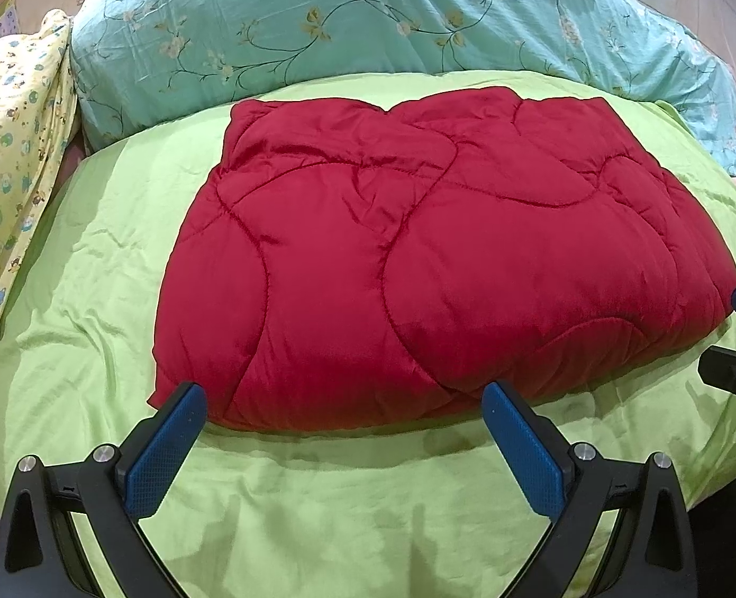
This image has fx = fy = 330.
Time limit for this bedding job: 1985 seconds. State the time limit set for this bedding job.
1985 seconds
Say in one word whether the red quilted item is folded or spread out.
Folded
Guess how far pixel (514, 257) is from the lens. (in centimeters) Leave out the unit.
15.1
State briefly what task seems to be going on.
Folding a red quilt
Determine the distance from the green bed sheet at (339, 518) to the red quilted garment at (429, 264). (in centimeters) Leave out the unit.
15.9
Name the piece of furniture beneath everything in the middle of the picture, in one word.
Bed
